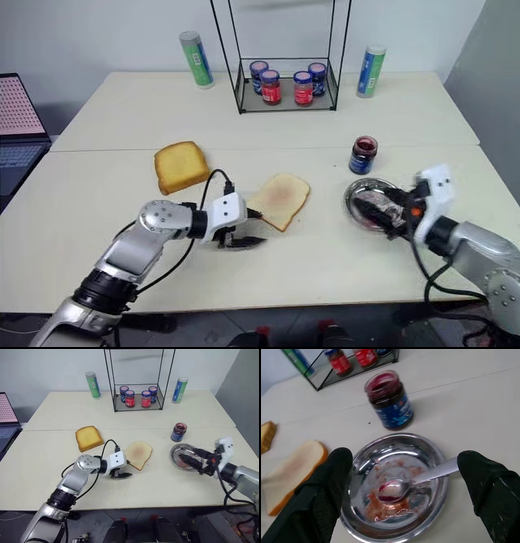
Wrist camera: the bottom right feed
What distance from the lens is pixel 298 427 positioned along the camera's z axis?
43.4 centimetres

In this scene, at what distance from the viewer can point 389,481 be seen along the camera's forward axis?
21.9 cm

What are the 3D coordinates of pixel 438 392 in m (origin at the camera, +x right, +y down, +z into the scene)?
(0.094, -0.100, 0.294)

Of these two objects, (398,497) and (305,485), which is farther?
(398,497)

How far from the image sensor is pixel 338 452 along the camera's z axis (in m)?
0.093

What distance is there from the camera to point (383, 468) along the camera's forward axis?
0.774ft

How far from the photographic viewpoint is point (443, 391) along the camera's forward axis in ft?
0.953

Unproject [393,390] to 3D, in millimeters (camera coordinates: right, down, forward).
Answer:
(9, -80, 227)

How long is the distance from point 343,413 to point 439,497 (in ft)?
0.995

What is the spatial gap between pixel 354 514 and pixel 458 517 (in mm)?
118

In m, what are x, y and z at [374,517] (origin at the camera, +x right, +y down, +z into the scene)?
(-0.015, 0.085, 0.191)

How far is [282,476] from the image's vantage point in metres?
0.307

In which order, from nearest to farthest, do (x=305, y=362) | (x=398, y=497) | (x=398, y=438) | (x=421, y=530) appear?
(x=421, y=530), (x=398, y=497), (x=398, y=438), (x=305, y=362)

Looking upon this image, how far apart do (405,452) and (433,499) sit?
0.280ft

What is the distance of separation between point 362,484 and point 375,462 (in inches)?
1.50

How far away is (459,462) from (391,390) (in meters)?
0.160

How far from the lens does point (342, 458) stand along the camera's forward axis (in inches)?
3.49

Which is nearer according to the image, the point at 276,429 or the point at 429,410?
the point at 429,410

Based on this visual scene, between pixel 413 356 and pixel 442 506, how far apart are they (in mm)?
402

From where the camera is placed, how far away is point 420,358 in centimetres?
40.2

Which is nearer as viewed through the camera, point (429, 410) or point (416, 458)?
point (416, 458)

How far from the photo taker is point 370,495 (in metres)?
0.214

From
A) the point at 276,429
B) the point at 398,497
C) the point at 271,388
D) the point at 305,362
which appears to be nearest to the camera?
the point at 398,497
